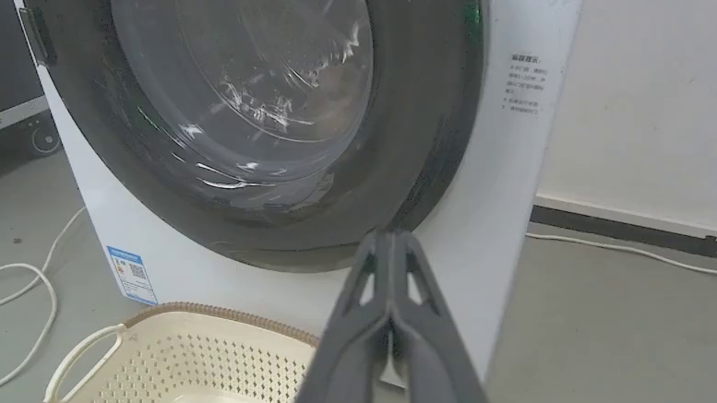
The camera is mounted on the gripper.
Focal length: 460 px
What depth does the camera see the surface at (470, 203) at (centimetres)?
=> 43.2
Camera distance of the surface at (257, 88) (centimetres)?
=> 50.7
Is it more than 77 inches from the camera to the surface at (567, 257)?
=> no
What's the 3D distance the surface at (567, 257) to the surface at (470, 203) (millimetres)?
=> 593
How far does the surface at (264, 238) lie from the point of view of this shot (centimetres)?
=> 49.7
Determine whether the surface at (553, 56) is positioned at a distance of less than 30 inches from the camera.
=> yes
